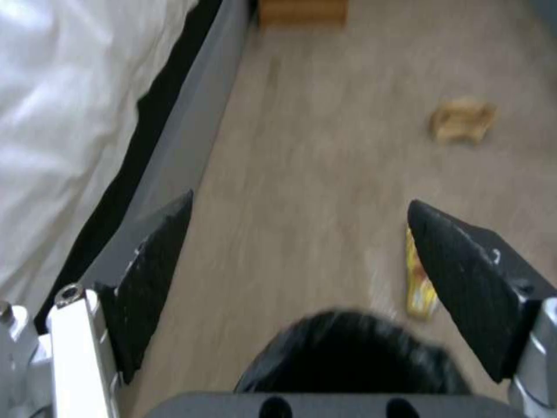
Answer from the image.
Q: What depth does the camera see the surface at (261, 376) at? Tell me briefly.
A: The z-distance from the camera to the surface at (261, 376) is 31 centimetres.
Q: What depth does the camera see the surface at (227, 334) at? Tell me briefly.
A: The z-distance from the camera to the surface at (227, 334) is 62 centimetres.
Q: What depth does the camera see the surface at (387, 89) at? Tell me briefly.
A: The z-distance from the camera to the surface at (387, 89) is 99 centimetres.
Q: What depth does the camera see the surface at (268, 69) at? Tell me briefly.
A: The z-distance from the camera to the surface at (268, 69) is 110 centimetres.
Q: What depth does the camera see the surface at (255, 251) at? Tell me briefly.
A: The z-distance from the camera to the surface at (255, 251) is 71 centimetres.
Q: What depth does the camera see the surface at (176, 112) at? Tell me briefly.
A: The z-distance from the camera to the surface at (176, 112) is 70 centimetres.
